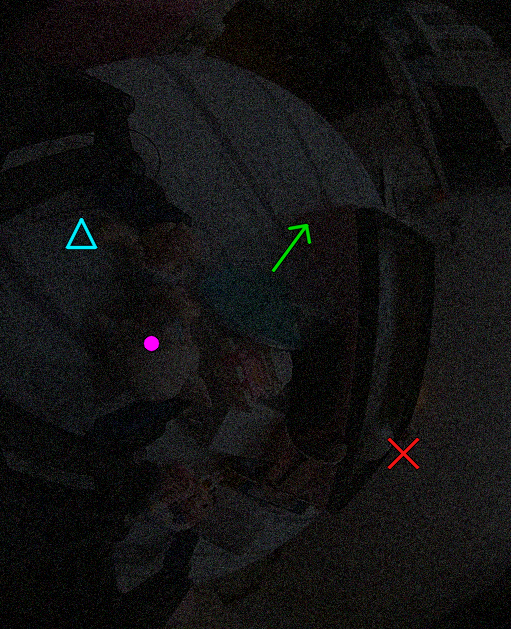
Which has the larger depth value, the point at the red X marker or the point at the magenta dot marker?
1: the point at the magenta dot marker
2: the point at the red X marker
2: the point at the red X marker

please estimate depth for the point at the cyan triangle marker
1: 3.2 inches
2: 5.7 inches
1: 3.2 inches

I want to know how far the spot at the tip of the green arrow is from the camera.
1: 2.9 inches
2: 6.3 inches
2: 6.3 inches

